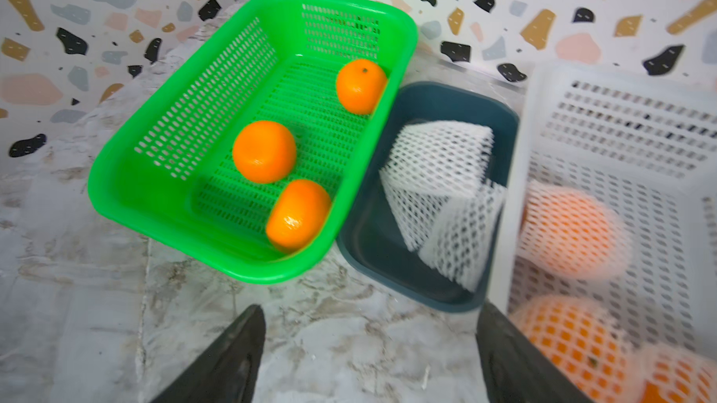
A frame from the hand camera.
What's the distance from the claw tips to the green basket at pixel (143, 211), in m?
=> 0.269 metres.
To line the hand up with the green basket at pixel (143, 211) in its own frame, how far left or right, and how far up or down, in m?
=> 0.220 metres to the left; 0.060 metres down.
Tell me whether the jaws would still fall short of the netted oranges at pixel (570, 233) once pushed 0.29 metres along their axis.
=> Nope.
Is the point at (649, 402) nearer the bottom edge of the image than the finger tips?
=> Yep.
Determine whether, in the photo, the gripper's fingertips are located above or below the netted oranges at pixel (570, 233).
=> Below.
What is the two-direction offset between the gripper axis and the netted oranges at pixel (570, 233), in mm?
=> 181 millimetres to the right; 70 millimetres down.
